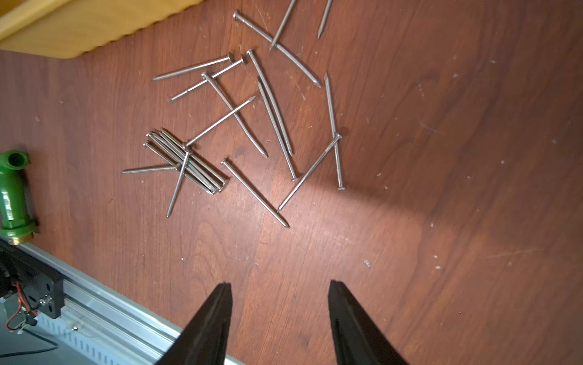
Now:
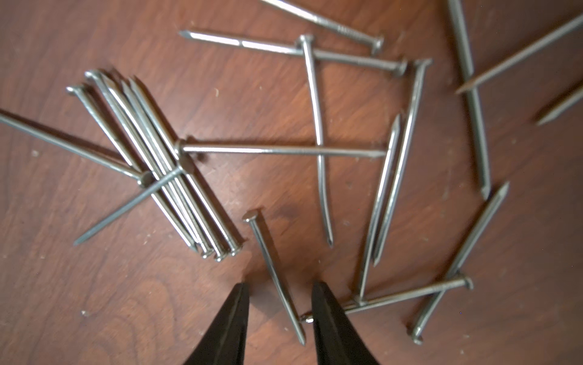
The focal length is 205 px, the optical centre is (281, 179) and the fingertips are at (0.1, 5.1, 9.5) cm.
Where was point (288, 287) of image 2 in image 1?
[262, 194]
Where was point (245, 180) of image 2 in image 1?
[216, 147]
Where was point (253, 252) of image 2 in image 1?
[236, 183]
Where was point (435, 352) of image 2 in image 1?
[369, 196]
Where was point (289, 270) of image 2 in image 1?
[257, 183]
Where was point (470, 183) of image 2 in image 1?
[311, 84]
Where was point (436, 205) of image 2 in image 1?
[303, 105]
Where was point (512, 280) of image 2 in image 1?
[377, 121]
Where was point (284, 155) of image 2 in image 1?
[224, 125]
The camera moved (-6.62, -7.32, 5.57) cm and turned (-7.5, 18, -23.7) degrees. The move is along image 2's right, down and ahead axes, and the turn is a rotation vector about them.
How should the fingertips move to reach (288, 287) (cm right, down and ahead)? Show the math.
Match in image 1: (262, 194)
Lens distortion: small
With the camera's turn undone = (262, 194) rotated by (7.5, -18, 23.7) degrees = (195, 144)
Shift in y = 144 - 287 = -143 px
Pixels from centre = 144 - 179 = -35 px
Depth = (focal length * move down - pixels from centre * move ahead) / shift = (205 * (-7.32) - (-35) * 5.57) / (-143) = (-1500.6 - (-194.95)) / (-143) = -1305.65 / (-143) = 9.1 cm
Right of the camera: about 0.3 cm
Down from the camera: about 4.5 cm
Offset = (right, down, depth) - fingertips = (0.3, 4.5, 9.1) - (0.1, 5.1, 9.5) = (0.2, -0.6, -0.4) cm
Is that point where the fingertips would close? yes
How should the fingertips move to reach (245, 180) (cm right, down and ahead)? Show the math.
Match in image 1: (216, 147)
Lens distortion: small
With the camera's turn undone = (216, 147) rotated by (7.5, -18, 23.7) degrees = (162, 68)
Shift in y = 68 - 180 = -112 px
Pixels from centre = 68 - 179 = -111 px
Depth = (focal length * move down - pixels from centre * move ahead) / shift = (205 * (-7.32) - (-111) * 5.57) / (-112) = (-1500.6 - (-618.27)) / (-112) = -882.33 / (-112) = 7.9 cm
Right of the camera = (x - centre x) * depth / focal length = (245 - 281) * 7.9 / 205 = -1.4 cm
Down from the camera = (y - centre y) * depth / focal length = (180 - 179) * 7.9 / 205 = 0.0 cm
Offset = (right, down, depth) - fingertips = (-1.4, 0.0, 7.9) - (0.1, 5.1, 9.5) = (-1.5, -5.1, -1.6) cm
Is that point where the fingertips would close? no
